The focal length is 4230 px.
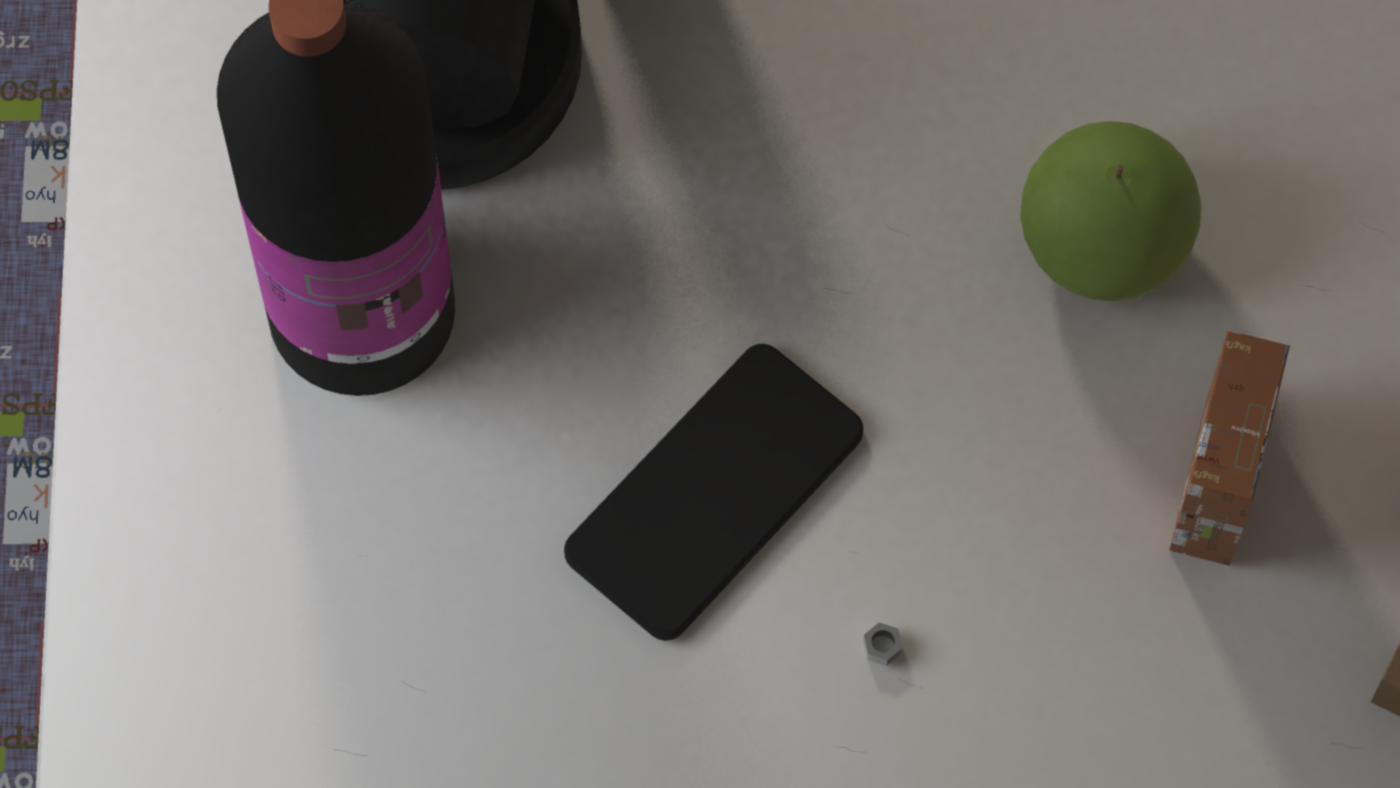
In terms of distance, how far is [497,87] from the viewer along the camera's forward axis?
6.282 feet

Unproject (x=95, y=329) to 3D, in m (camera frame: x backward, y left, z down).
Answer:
(-1.980, 0.283, -0.030)

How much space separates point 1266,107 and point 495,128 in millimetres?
370

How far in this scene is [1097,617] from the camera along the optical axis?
1.93 meters

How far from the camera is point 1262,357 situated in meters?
1.88

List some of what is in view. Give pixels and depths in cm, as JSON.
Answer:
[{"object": "bottle", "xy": [340, 192], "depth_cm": 176.0}, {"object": "nut", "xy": [888, 633], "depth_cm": 191.9}]

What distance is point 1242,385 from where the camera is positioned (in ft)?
6.16

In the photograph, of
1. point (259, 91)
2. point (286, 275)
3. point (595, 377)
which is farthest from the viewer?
point (595, 377)

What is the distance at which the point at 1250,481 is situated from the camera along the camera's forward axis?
186.1cm

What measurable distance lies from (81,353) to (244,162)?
9.76 inches

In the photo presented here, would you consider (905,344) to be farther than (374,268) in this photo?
Yes

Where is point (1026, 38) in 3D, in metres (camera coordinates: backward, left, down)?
(-2.038, -0.157, -0.171)

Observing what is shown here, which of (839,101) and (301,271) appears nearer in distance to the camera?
(301,271)

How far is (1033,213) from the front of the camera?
1943 mm

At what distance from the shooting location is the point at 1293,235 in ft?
6.56

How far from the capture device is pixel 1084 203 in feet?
6.32

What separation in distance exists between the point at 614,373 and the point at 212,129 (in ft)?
0.76

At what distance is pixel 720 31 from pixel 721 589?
286mm
